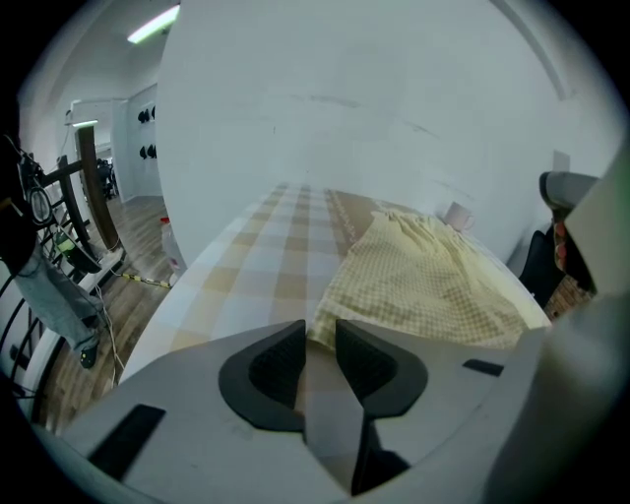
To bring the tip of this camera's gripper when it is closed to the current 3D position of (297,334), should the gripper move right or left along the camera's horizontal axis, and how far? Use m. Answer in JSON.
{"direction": "left", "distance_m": 0.022}

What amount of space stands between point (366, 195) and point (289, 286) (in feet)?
1.54

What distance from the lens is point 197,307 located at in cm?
10.2

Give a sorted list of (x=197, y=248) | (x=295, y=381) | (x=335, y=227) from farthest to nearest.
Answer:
(x=197, y=248), (x=335, y=227), (x=295, y=381)

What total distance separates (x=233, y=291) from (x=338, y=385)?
0.373ft

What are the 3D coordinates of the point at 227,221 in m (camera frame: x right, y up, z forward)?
(-0.371, 0.119, 0.556)

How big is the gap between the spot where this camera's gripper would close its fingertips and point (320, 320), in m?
0.02

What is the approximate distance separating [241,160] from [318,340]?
553 mm

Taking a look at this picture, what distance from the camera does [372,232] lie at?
0.27 m

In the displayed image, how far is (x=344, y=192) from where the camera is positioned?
47.6cm

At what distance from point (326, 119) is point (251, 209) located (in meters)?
0.36

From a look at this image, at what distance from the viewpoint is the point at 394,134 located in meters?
0.37

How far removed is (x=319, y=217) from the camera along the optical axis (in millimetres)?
283

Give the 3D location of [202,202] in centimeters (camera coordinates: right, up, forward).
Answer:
(-47.1, 19.8, 50.3)

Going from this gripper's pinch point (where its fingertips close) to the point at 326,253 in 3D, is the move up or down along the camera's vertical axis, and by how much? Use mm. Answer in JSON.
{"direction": "up", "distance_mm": 50}

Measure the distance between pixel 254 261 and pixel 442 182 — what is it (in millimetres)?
684

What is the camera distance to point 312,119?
358 mm

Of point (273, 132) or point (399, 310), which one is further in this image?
point (273, 132)

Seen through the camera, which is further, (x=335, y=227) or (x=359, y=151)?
(x=359, y=151)

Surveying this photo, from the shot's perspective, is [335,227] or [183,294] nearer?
[183,294]

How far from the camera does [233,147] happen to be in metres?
0.40

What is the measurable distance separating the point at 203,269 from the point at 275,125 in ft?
1.52

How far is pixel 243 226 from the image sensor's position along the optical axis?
214 mm

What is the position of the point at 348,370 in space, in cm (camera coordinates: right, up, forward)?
(2.1, -8.2, 8.4)

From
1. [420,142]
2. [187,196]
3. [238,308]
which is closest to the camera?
[238,308]

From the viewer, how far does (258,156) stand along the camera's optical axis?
16.50 inches

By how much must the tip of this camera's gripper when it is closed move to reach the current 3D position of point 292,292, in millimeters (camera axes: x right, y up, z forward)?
(-31, 14, 26)
